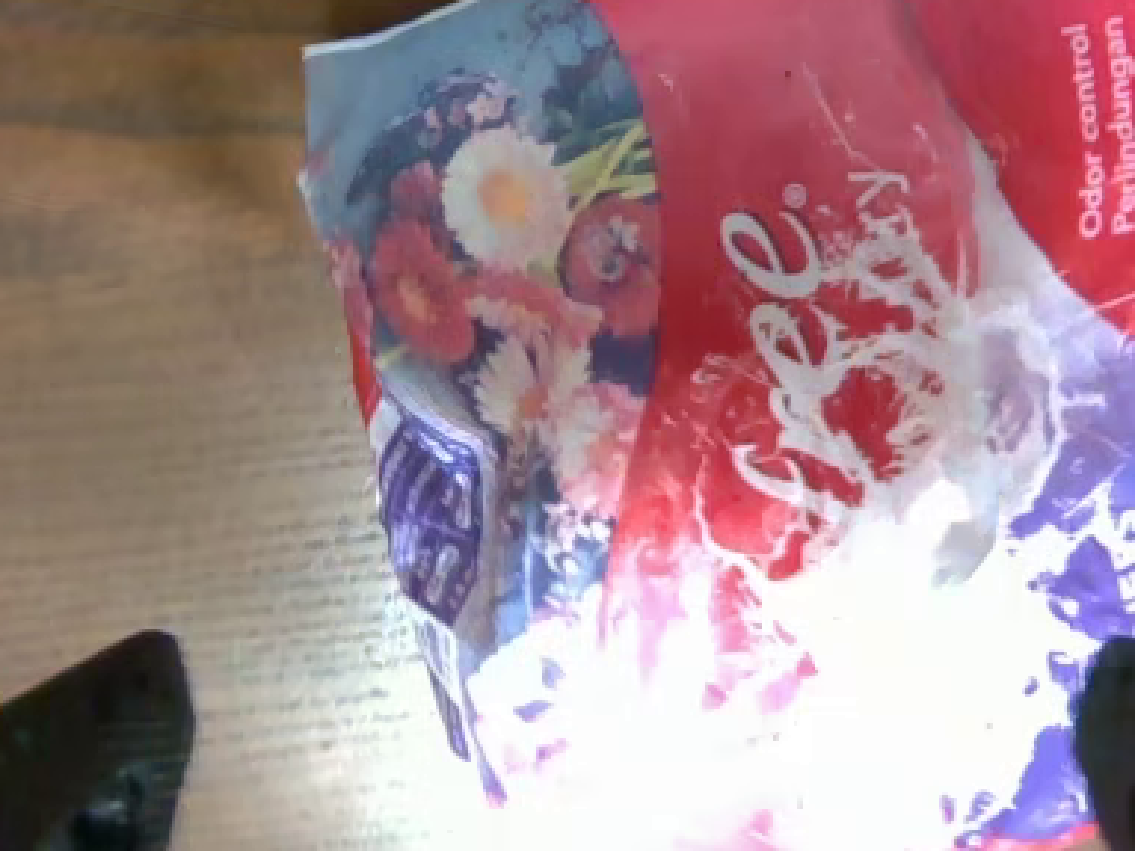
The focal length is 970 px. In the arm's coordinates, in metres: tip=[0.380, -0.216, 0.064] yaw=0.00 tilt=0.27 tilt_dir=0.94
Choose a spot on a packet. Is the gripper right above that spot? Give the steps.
Packet: pixel (813, 209)
Spot straight below the gripper: (602, 634)
Gap right in the image ≈ 0.021 m
Gap up in the image ≈ 0.047 m
Image right, in the arm's axes = (cos(yaw), sin(yaw)) = (cos(0.00), sin(0.00)) = (1.000, 0.000)
Image up, in the arm's axes = (-sin(yaw), cos(yaw)) = (0.000, 1.000)
Move = gap right × image right + gap up × image up = 0.021 × (1.000, 0.000) + 0.047 × (0.000, 1.000) = (0.021, 0.047) m
New position = tip + move = (0.380, -0.216) + (0.021, 0.047) = (0.401, -0.169) m
Distance to move = √(0.021² + 0.047²) = 0.051 m
Lined up (within 0.02 m)? 0.051 ≥ 0.02, so no
